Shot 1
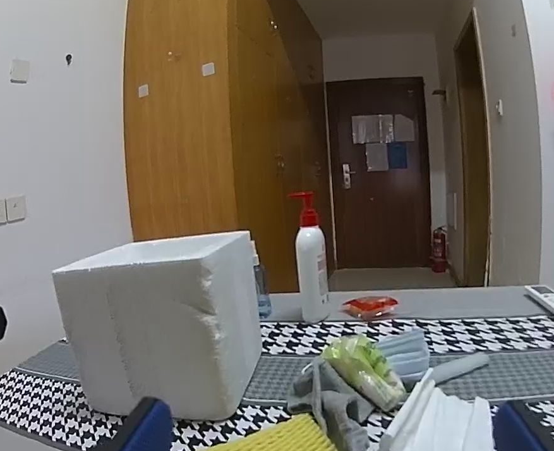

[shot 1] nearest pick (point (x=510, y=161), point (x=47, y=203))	point (x=47, y=203)
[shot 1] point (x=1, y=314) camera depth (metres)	0.15
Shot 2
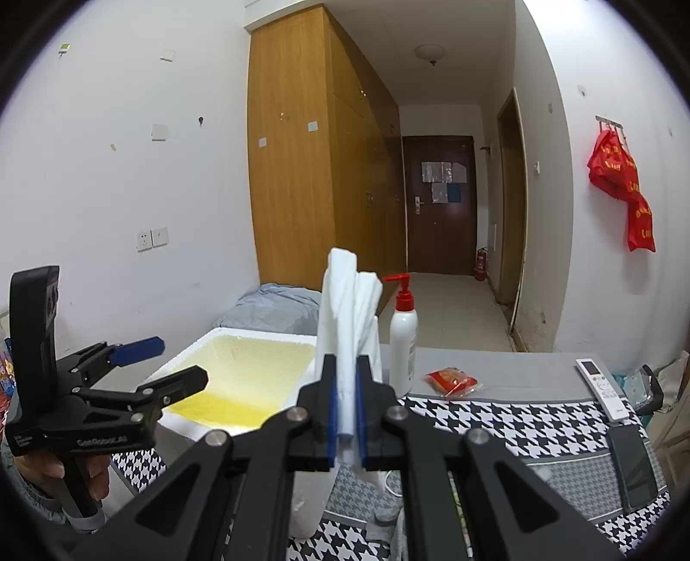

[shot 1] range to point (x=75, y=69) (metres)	1.47
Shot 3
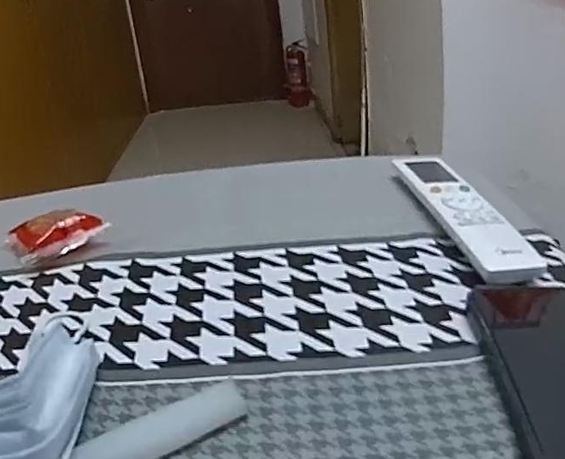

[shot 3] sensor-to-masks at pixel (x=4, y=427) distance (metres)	0.17
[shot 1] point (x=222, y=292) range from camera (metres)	0.36
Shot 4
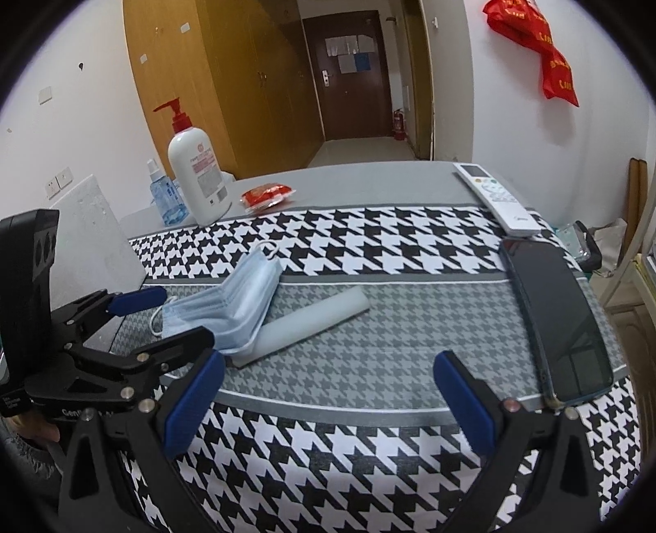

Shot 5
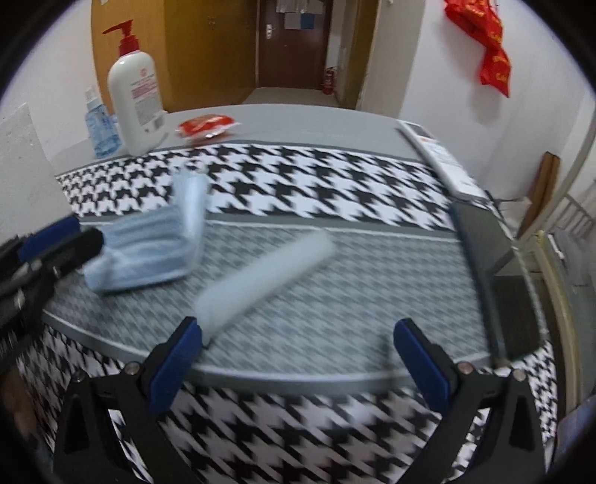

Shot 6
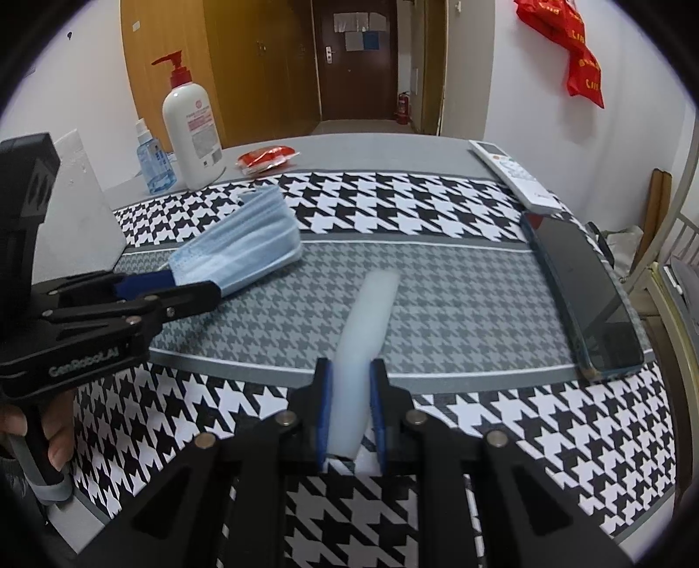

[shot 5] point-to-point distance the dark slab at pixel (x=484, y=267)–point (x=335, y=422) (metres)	0.16
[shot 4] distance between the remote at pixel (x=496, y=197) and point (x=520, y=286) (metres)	0.14
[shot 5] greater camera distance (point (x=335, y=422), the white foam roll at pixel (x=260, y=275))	white foam roll at pixel (x=260, y=275)
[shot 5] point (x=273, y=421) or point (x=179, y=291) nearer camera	point (x=273, y=421)
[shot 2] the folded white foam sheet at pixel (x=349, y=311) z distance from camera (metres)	0.12
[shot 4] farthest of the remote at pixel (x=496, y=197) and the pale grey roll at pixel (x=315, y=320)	remote
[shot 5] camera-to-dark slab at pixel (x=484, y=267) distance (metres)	0.14
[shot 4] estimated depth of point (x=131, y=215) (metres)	0.52
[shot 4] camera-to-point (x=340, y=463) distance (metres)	0.11
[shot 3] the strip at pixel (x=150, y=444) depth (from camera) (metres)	0.21
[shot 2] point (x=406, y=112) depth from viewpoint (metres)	3.14
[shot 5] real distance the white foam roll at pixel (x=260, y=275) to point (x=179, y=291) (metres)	0.06
